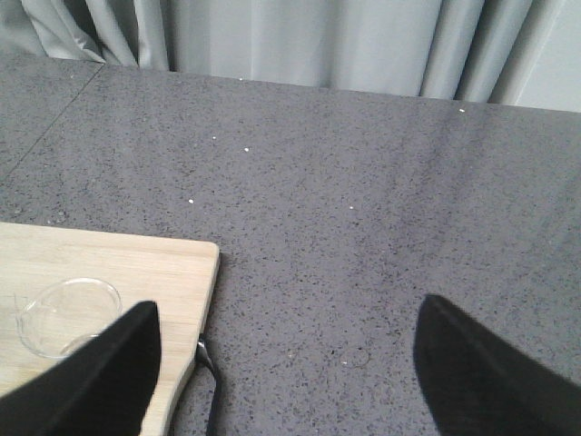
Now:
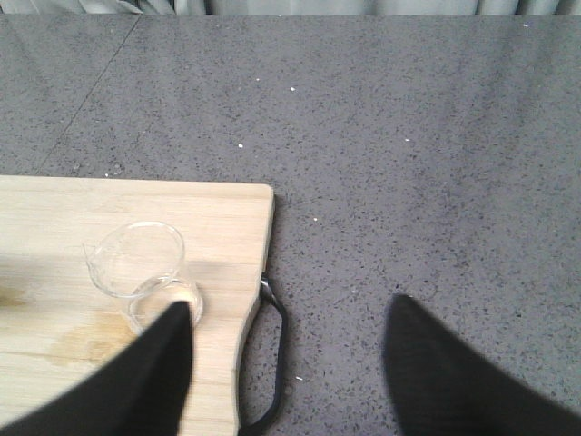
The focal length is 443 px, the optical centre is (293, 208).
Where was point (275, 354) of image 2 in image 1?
[206, 420]
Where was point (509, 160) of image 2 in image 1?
[442, 234]
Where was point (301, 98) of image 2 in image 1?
[255, 159]
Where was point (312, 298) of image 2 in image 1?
[249, 362]
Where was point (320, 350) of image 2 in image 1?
[251, 416]
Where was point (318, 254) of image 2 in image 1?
[258, 316]
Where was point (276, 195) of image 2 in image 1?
[222, 253]
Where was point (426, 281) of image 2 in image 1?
[360, 348]
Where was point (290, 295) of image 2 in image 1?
[227, 358]
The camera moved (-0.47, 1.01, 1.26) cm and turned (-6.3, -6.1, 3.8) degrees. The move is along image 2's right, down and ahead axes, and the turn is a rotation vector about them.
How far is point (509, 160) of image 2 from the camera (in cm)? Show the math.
In image 1: (442, 234)
Lens distortion: small
Without the rotation = (442, 234) rotated by (6.3, 6.1, -3.8) degrees = (497, 173)
Parallax in y = 173 - 160 = 13 px
Pixels from centre = 173 - 208 = -35 px
Depth = (focal length · move down - pixels from centre · move ahead) / parallax = (443 · 1.01 - (-35) · 1.26) / 13 = (447.43 - (-44.1)) / 13 = 491.53 / 13 = 37.8 cm
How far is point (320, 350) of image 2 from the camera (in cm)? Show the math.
In image 1: (251, 416)
Lens distortion: small
Without the rotation = (251, 416) rotated by (6.3, 6.1, -3.8) degrees = (311, 359)
Parallax in x = 311 - 320 = -9 px, too small to triangulate
Depth ≈ 28.0 cm
